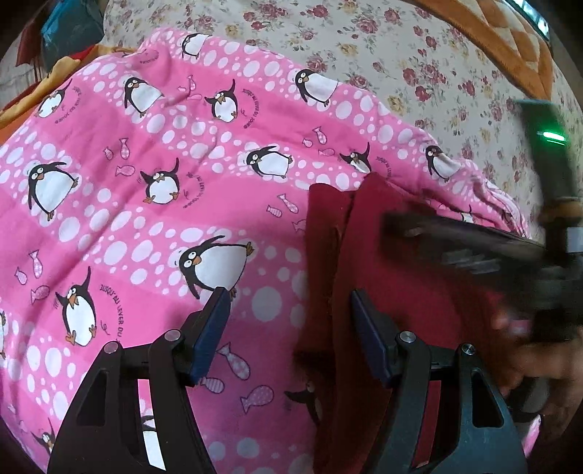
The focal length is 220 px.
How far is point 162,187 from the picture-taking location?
18.6 cm

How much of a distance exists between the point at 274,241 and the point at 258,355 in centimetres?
8.5

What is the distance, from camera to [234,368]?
0.369ft

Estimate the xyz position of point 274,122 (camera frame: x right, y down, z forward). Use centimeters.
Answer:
(-1.7, -14.2, 24.9)

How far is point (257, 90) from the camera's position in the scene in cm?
23.2

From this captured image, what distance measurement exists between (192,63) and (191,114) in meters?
0.09

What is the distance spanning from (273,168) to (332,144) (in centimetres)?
8.3

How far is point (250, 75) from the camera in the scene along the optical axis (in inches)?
8.79

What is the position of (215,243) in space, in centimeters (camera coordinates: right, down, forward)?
(-5.4, 0.3, 16.1)

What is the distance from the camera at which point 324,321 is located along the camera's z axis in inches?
5.29

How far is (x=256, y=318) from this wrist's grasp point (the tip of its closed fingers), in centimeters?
2.4

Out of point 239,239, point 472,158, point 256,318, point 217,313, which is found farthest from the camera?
point 472,158

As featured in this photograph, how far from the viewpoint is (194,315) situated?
0.09 m

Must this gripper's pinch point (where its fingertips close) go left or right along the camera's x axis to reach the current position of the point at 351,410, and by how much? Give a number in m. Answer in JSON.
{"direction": "right", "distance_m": 0.033}

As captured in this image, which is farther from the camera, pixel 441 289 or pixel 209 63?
pixel 209 63

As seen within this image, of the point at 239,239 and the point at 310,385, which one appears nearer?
the point at 310,385

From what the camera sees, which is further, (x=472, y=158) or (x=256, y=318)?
(x=472, y=158)

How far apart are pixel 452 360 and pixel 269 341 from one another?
101 millimetres

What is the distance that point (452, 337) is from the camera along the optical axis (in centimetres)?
12.3

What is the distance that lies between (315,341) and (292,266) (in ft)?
0.19

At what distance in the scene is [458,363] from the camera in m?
0.06

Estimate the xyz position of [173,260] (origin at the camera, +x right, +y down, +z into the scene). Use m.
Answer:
(-0.084, 0.016, 0.148)

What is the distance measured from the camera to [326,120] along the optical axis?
23.9cm

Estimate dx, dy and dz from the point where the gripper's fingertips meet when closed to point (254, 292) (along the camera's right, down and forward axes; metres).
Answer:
(-0.022, 0.000, 0.011)

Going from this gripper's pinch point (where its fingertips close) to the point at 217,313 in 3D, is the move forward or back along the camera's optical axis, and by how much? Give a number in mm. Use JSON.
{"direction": "back", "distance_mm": 34}

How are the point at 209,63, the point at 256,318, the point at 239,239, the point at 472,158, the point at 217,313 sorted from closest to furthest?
the point at 217,313
the point at 256,318
the point at 239,239
the point at 209,63
the point at 472,158

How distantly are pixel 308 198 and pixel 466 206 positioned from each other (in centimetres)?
25.0
